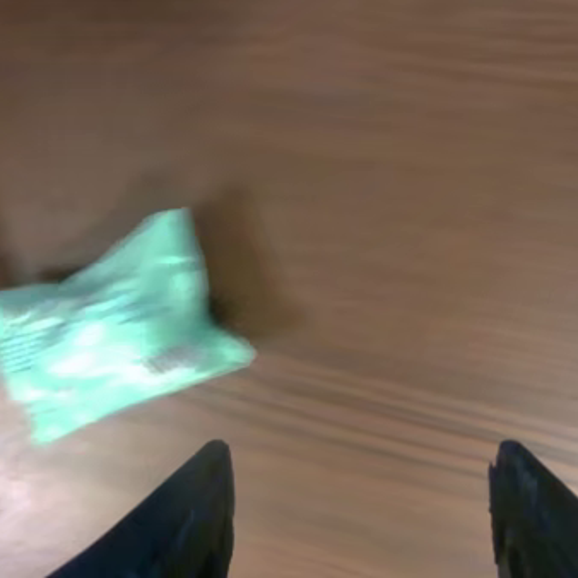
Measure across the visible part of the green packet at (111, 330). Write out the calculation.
Actual size ≈ 6.6 cm
Edges: (83, 271), (144, 399)
Apparent size = √((144 - 83)² + (399 - 271)²) = 142 px
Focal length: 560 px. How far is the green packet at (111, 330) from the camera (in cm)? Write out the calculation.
Depth = focal length · actual size / apparent size = 560 · 6.6 / 142 = 26.0 cm
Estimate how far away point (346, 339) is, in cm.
26.1
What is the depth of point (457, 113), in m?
0.234
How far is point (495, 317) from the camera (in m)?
0.245
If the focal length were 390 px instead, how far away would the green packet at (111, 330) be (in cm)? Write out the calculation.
Depth = focal length · actual size / apparent size = 390 · 6.6 / 142 = 18.1 cm
